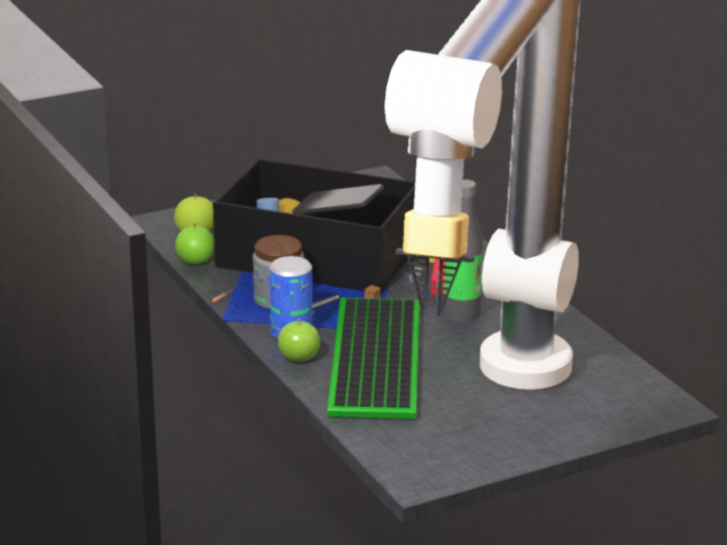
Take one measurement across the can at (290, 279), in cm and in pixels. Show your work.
Actual size ~ 10.3 cm
Edge pixels: (290, 256), (291, 321)
Size in pixels = sqrt((291 - 290)**2 + (321 - 256)**2) = 65 px
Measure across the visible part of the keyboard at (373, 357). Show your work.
Actual size ~ 12.9 cm
Edge pixels: (333, 356), (417, 359)
Size in pixels = sqrt((417 - 333)**2 + (359 - 356)**2) = 84 px
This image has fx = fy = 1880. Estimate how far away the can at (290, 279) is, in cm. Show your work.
Distance = focal length * actual size / size in pixels = 1880 * 10.3 / 65 = 297.9 cm
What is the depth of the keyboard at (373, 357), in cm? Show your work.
Distance = focal length * actual size / size in pixels = 1880 * 12.9 / 84 = 288.7 cm
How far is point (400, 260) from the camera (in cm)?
318.7
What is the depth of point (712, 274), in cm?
466.2
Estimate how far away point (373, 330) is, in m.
2.96
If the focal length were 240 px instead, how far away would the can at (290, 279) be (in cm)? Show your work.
Distance = focal length * actual size / size in pixels = 240 * 10.3 / 65 = 38.0 cm
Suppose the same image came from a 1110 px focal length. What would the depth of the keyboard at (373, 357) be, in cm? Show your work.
Distance = focal length * actual size / size in pixels = 1110 * 12.9 / 84 = 170.5 cm
